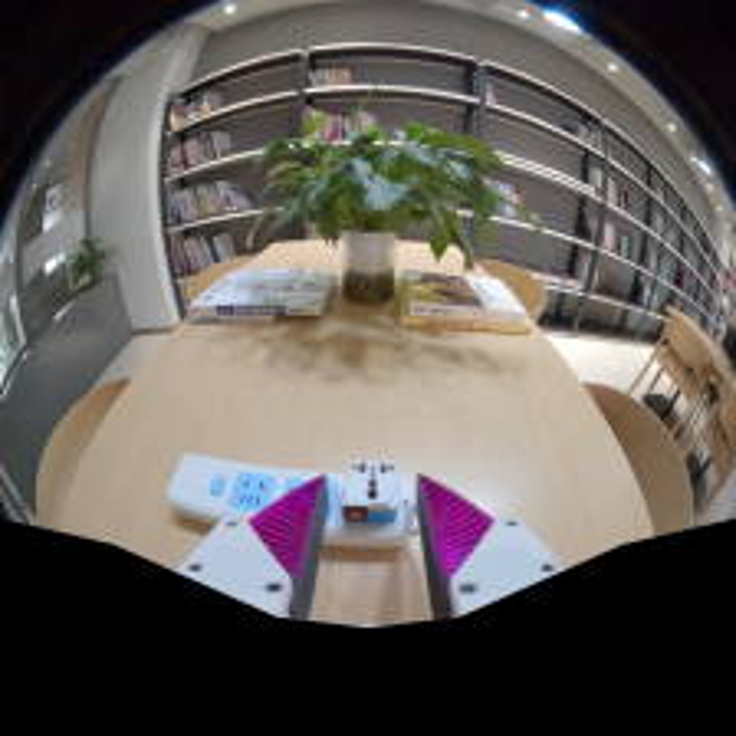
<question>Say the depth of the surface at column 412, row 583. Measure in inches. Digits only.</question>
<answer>6.3</answer>
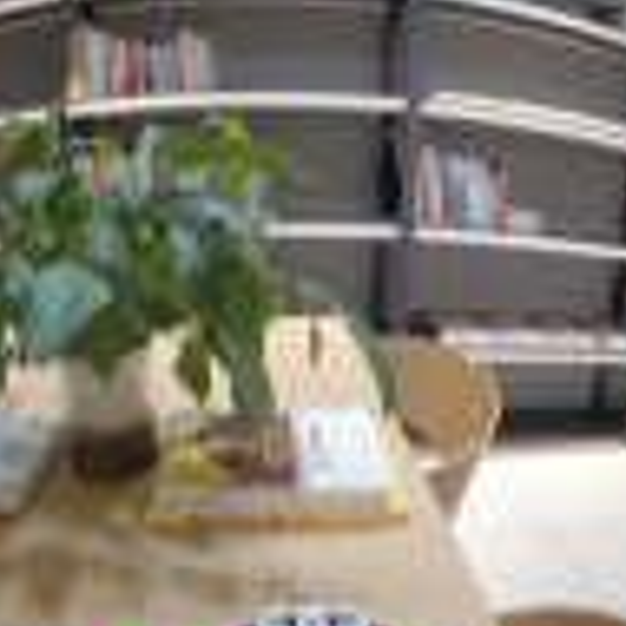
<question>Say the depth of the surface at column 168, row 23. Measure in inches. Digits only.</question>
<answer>71.3</answer>
